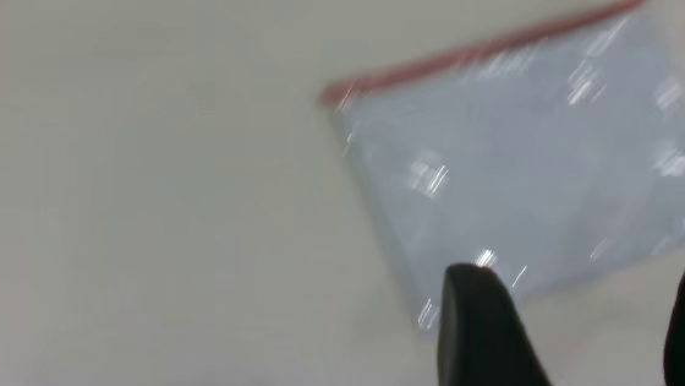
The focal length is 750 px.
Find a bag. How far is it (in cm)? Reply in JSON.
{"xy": [513, 162], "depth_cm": 56.6}
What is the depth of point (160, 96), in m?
0.561
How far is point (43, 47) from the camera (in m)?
0.566
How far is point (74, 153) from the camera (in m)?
0.541
